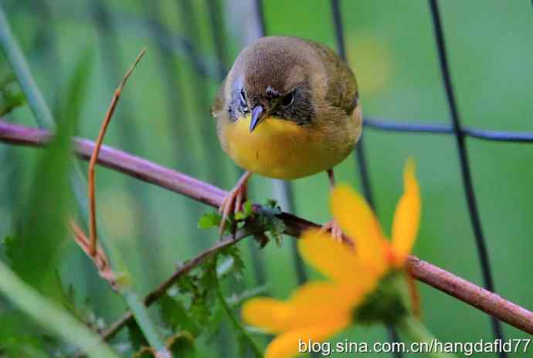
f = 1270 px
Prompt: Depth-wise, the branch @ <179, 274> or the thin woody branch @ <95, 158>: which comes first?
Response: the thin woody branch

